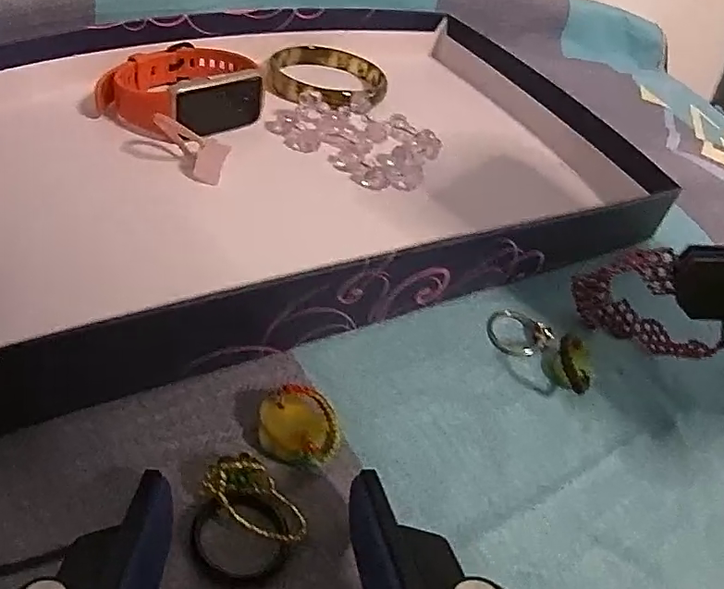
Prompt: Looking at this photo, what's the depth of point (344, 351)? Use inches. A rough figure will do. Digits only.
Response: 6

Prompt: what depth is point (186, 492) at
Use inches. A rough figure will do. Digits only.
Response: 5

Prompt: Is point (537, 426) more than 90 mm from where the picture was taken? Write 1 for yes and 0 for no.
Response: 1

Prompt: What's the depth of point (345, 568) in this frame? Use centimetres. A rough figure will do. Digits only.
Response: 12

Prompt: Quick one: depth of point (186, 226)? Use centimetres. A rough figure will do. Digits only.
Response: 18

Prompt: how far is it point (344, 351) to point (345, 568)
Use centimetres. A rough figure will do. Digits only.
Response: 6

